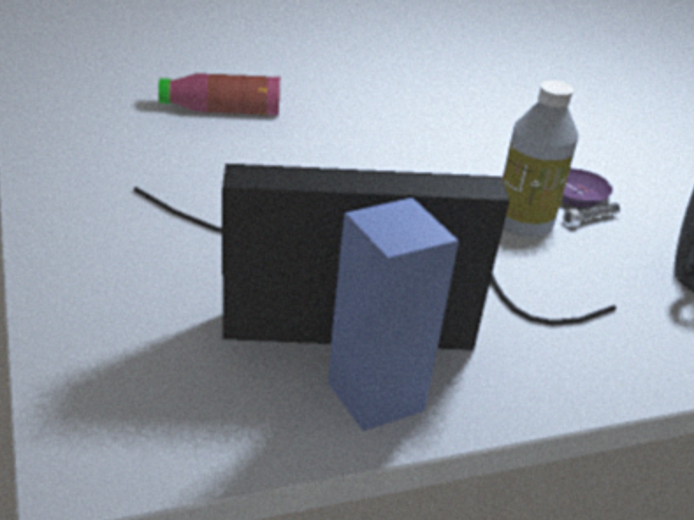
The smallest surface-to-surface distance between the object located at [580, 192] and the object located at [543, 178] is 21 millimeters.
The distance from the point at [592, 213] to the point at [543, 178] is 93 millimeters.
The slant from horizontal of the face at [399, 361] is 90°.
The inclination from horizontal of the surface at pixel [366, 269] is 90°.
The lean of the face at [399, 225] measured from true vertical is 90°.
